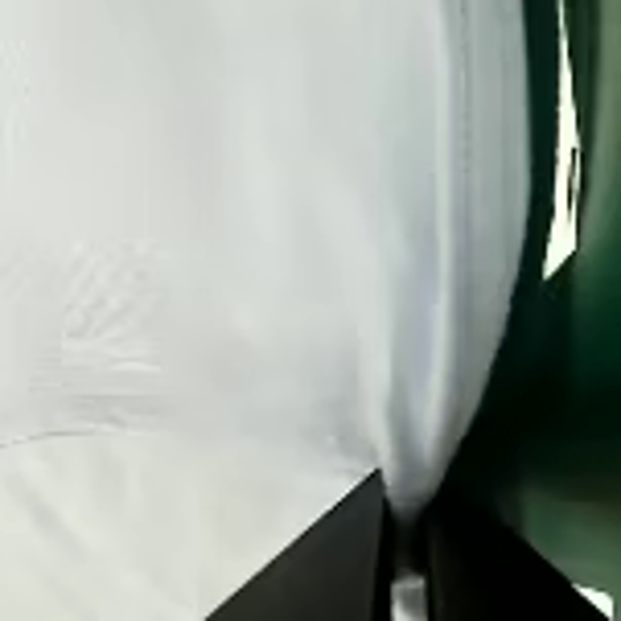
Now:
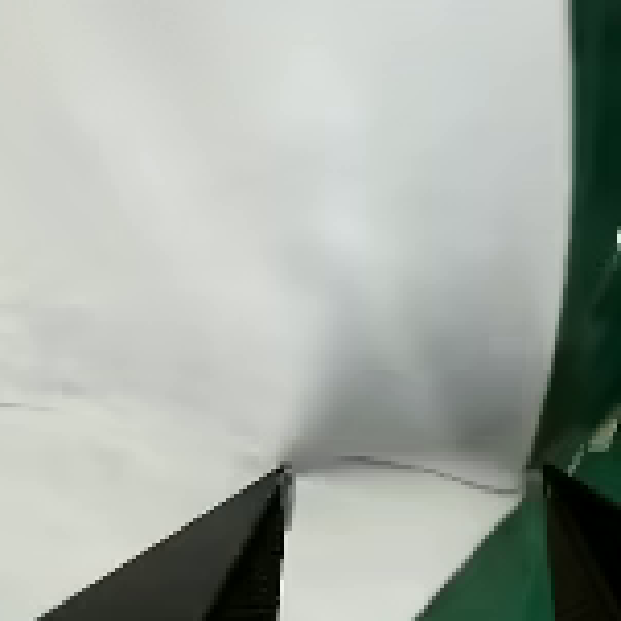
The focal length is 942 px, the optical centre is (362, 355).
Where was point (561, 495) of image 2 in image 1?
on the gripper
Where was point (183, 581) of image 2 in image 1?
on the gripper
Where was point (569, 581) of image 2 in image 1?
on the gripper
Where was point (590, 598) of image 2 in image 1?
on the gripper
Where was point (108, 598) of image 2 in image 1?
on the gripper
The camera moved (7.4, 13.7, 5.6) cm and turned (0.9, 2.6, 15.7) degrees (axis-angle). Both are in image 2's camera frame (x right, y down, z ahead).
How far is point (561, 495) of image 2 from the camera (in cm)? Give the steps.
Match in image 1: it moves with the camera, so can't triangulate
Depth by eye: about 15.8 cm
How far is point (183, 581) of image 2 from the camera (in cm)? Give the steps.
Match in image 1: it moves with the camera, so can't triangulate
Depth by eye: about 11.9 cm
